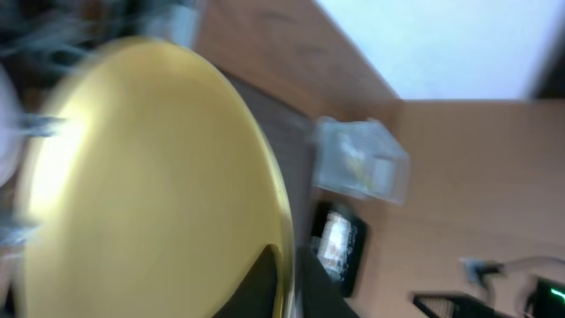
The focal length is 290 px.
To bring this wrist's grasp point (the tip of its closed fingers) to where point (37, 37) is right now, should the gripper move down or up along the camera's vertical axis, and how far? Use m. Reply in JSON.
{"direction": "up", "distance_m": 0.117}

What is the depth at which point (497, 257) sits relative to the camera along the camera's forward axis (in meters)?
0.84

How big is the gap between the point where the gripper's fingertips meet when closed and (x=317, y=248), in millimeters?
525

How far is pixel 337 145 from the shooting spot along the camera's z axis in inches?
22.60

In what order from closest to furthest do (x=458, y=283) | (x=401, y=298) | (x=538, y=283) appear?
(x=538, y=283)
(x=458, y=283)
(x=401, y=298)

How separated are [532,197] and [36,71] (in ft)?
3.57

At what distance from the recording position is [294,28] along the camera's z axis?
0.47 meters

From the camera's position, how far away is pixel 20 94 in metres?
0.19

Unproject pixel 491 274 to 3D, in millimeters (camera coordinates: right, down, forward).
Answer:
(336, 187, 462)

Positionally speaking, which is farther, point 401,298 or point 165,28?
point 401,298

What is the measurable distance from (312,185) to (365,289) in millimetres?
561

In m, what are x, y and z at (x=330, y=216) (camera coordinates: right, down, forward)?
(0.100, 0.126, 0.630)

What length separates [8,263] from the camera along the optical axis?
194 millimetres

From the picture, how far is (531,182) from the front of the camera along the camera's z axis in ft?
2.68

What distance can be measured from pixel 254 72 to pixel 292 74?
0.09m

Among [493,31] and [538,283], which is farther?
[493,31]

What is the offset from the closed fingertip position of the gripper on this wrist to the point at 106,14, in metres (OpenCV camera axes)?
(-0.142, -0.150, 0.132)

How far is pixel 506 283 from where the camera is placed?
0.82 metres

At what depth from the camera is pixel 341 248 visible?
27.52 inches

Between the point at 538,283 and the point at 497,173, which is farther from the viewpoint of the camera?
the point at 497,173

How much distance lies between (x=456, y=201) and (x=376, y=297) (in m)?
0.43

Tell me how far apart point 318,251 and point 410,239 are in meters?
0.53

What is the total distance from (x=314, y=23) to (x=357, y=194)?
17.78 inches

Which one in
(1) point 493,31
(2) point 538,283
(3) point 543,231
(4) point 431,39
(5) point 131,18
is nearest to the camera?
(5) point 131,18

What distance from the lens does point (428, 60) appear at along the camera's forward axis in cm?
68.6

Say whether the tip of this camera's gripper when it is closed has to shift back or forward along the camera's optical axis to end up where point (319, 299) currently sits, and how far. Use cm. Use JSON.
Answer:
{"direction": "back", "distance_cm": 3.5}

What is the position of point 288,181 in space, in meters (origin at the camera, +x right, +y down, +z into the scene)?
(0.006, 0.038, 0.491)
